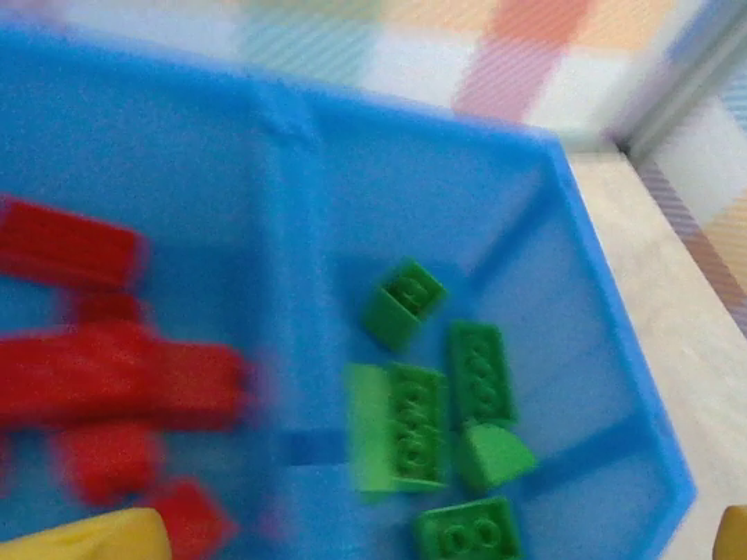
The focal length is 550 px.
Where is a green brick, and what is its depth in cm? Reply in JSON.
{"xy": [473, 537], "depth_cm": 26.6}
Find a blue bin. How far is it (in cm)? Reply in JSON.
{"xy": [279, 197], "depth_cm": 21.2}
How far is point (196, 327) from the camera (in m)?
0.286
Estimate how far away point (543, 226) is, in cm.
30.3
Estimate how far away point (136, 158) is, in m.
0.243
